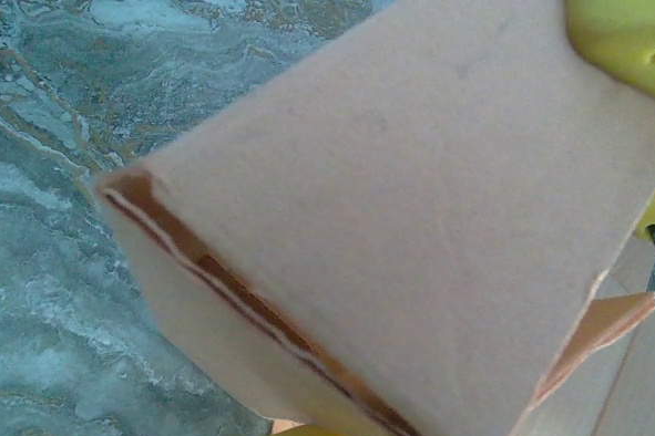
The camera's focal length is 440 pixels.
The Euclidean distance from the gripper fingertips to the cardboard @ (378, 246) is 6 cm.
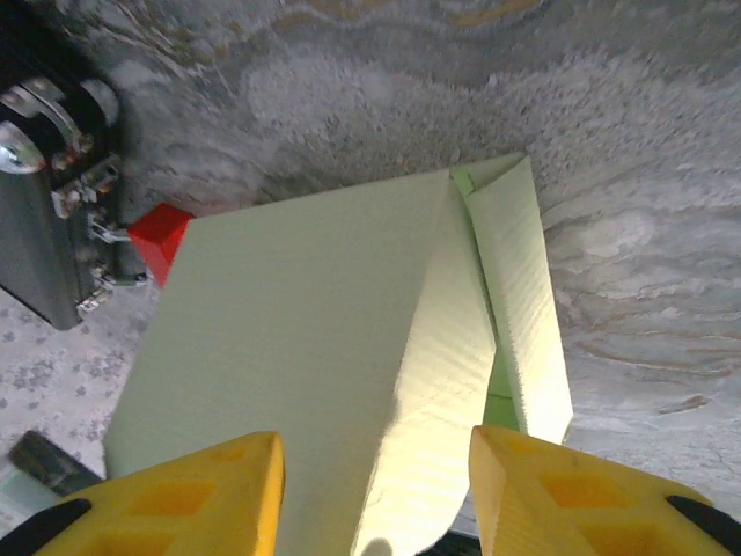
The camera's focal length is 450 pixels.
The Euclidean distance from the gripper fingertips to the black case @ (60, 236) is 26 cm.
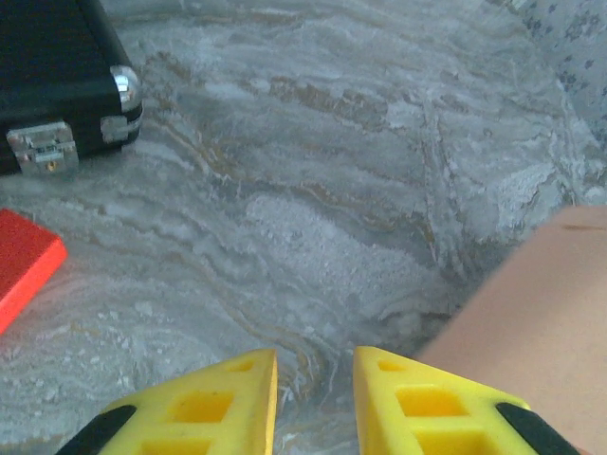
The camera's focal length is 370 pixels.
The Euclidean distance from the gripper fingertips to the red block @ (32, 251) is 16 cm.
